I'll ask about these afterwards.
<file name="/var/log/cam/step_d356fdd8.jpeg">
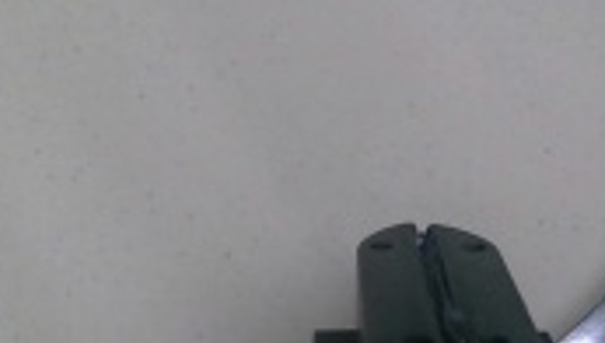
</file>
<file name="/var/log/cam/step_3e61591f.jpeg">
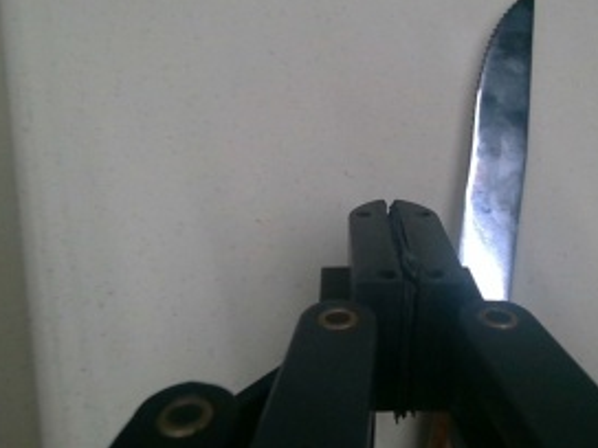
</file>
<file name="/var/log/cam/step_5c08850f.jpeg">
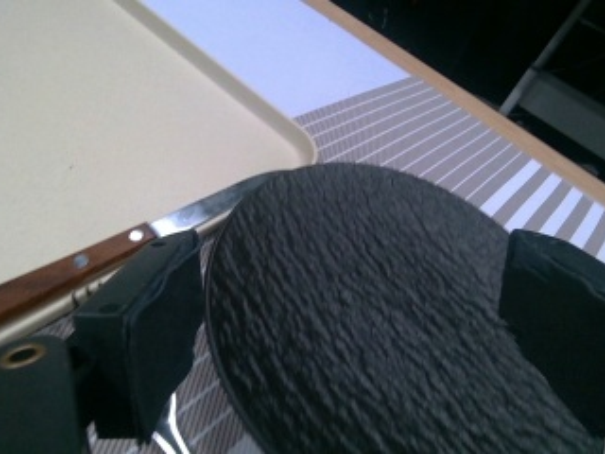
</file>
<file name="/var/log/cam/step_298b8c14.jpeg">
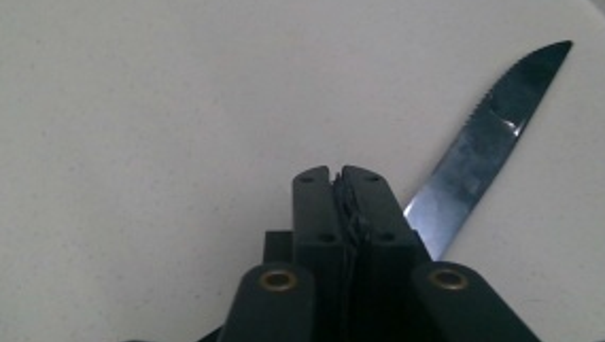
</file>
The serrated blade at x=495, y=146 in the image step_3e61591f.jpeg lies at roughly 4.8 in from the camera.
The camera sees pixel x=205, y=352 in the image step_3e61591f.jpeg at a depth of 4.1 in.
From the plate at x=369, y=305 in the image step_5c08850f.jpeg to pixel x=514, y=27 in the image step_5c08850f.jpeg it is 62.9 in.
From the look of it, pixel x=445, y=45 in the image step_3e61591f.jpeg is 5.3 in from the camera.
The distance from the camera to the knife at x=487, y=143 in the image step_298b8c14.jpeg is 5.4 in.
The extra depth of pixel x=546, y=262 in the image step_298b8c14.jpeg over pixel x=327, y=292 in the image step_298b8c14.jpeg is 2.0 in.
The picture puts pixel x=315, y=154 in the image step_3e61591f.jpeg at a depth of 4.8 in.
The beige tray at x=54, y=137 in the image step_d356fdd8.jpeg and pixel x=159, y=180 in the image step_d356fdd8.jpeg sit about 0.7 in from each other.
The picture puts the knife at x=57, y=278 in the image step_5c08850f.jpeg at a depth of 7.0 in.
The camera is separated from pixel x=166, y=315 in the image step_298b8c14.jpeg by 4.0 in.
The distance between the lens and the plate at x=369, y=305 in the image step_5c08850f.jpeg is 8.6 in.
